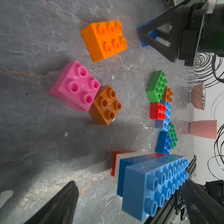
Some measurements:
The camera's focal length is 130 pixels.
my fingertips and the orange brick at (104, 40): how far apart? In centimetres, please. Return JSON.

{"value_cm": 13.5}

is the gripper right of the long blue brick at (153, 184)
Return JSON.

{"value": false}

